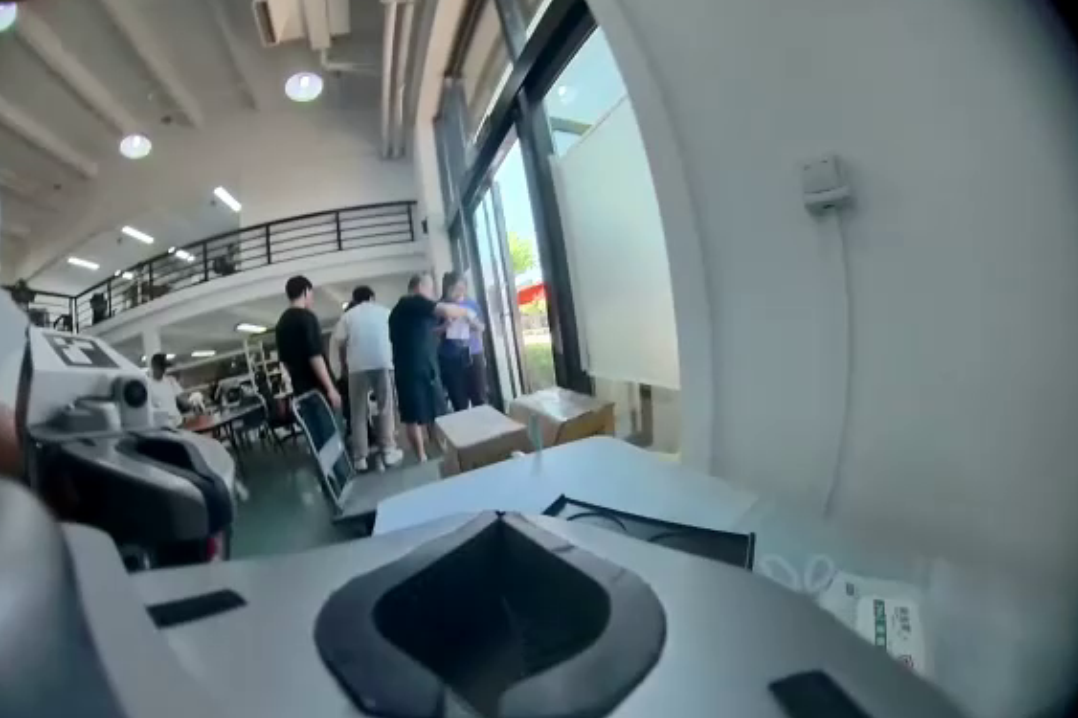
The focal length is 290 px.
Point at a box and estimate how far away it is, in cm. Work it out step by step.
Location: (477, 437)
Edge pixels: (445, 446), (518, 425)
Size in pixels = √((518 − 445)² + (446 − 425)²) = 76 px
Actual size ≈ 29.4 cm
Depth = focal length × actual size ÷ size in pixels = 290 × 29.4 ÷ 76 = 112.2 cm
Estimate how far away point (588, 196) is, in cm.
128.1
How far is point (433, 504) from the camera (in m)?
0.560
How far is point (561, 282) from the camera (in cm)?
155.3
